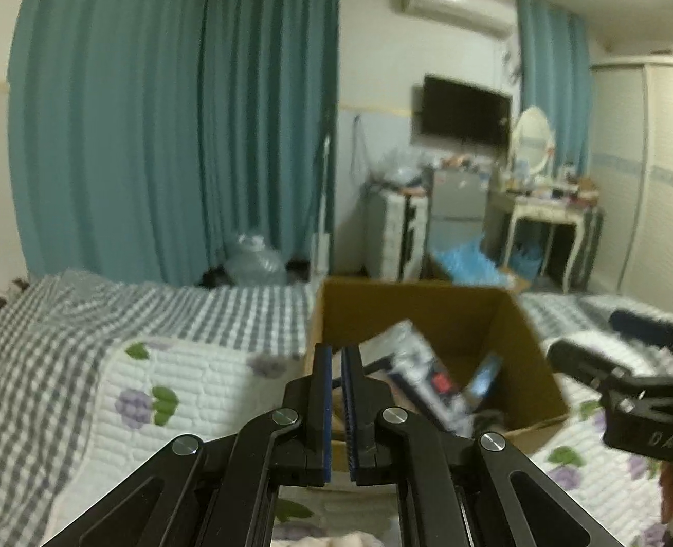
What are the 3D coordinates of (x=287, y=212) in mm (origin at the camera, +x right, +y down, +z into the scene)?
(-337, -416, 2131)

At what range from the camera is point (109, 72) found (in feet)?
2.452

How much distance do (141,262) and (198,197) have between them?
0.833 metres

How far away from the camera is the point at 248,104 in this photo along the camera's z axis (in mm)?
1832

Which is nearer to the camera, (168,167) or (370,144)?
(168,167)

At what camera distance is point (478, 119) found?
187.6 centimetres

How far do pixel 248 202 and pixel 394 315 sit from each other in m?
1.943

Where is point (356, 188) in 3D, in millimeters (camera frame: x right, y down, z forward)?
(136, -568, 2075)

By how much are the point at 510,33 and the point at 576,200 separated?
135.1 centimetres

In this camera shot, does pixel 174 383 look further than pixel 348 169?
No

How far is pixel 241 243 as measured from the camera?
149.7cm

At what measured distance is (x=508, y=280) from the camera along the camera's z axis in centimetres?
151.9

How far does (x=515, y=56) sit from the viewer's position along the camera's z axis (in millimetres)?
1745

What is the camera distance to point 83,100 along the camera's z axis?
2.135 ft

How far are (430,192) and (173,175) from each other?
4.711 feet

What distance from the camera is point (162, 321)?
407 mm

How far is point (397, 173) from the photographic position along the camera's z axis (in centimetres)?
174.8

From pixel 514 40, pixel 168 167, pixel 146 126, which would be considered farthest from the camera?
pixel 514 40

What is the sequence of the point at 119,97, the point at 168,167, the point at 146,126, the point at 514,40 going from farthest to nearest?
the point at 514,40 > the point at 168,167 > the point at 146,126 > the point at 119,97

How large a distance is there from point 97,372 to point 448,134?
2214mm

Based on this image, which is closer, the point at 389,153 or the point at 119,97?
the point at 119,97

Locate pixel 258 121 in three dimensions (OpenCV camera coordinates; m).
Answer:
(-0.506, -0.998, 1.875)

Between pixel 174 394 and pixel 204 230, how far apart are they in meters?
1.945
